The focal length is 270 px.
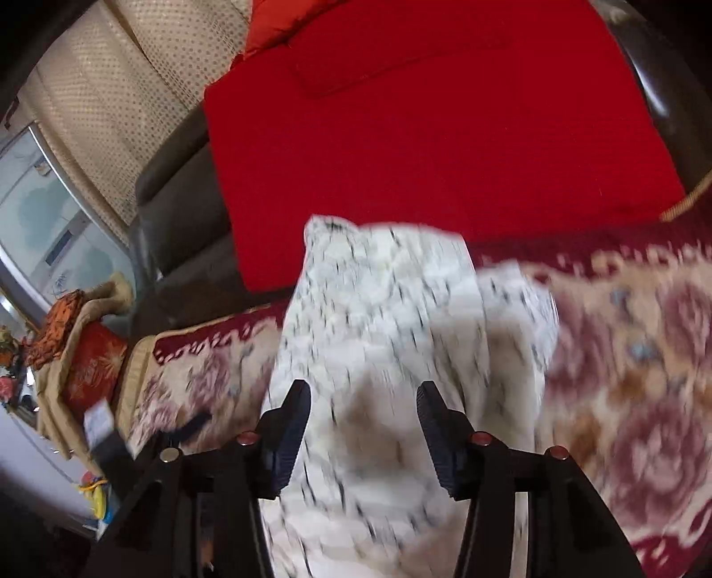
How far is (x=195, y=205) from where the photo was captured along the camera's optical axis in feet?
1.744

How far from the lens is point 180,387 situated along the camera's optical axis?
0.461 m

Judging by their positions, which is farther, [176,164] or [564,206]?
[176,164]

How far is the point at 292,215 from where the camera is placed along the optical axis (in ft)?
1.486

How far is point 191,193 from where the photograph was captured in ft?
1.713

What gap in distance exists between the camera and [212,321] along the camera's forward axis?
607 millimetres

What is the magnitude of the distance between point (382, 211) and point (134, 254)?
40.39 inches

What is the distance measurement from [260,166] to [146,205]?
20.76 inches

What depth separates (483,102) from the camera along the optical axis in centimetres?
28.3

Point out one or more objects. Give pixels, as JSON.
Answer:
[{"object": "cloth", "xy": [378, 320]}]

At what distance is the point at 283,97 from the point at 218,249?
13.98 inches

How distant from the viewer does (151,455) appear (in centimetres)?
15.9

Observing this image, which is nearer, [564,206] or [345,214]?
[564,206]

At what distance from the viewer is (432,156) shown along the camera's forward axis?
0.347m

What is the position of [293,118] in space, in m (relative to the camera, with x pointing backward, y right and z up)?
(-0.393, -0.123, 0.353)

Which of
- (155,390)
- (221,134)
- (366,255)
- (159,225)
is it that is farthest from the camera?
(159,225)

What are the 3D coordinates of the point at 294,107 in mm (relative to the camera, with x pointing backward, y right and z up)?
(-386, -121, 375)

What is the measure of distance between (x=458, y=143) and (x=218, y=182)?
0.476m
